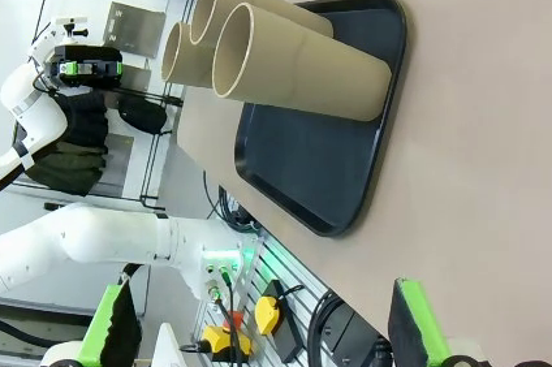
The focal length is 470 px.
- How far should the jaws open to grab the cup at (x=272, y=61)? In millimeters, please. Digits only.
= 71
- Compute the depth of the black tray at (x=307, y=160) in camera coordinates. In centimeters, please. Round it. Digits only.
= 56
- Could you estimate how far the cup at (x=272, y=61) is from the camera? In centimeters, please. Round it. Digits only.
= 38
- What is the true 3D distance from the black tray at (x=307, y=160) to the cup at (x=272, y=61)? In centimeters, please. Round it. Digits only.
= 21
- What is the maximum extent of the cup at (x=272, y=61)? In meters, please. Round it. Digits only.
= 0.17
